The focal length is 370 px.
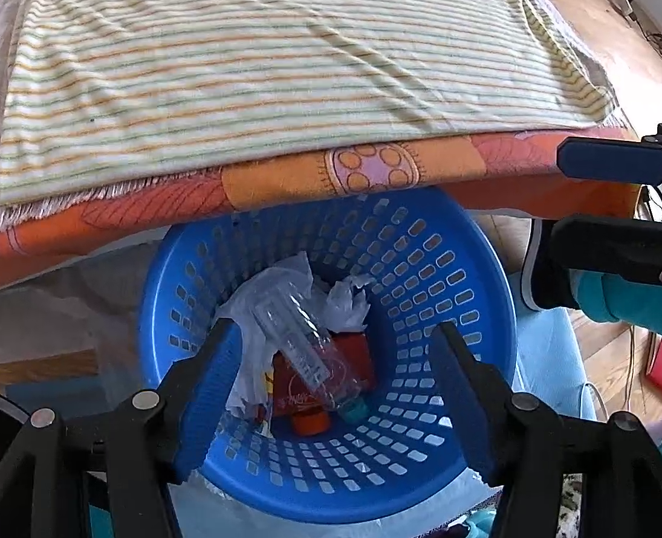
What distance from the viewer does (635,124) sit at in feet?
2.90

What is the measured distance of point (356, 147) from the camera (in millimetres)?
198

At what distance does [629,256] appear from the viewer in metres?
0.08

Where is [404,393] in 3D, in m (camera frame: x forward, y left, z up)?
(0.359, -0.074, -0.127)

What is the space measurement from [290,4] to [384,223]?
194mm

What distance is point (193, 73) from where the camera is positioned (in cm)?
17.8

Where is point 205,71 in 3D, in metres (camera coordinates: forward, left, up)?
(0.181, 0.072, 0.111)

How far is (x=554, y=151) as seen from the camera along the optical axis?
0.24 meters

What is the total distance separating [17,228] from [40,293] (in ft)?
1.15

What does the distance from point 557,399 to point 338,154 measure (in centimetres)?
57.2

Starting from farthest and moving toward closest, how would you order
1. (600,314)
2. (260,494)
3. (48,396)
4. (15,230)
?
(600,314) → (48,396) → (260,494) → (15,230)

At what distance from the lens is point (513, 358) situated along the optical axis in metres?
0.23

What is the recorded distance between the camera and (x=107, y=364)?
400mm

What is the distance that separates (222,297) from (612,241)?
13.58 inches

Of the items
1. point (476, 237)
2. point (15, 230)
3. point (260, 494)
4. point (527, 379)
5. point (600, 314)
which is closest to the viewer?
point (15, 230)

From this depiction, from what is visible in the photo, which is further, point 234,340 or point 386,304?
point 386,304

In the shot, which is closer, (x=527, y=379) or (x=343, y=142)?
(x=343, y=142)

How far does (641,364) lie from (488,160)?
0.76 meters

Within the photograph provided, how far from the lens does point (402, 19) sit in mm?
228

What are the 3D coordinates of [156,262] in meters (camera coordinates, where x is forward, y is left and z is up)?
(0.209, 0.105, 0.002)

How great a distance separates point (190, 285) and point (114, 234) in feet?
0.34

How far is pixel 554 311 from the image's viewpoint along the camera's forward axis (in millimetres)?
556

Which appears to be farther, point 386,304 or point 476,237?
point 386,304
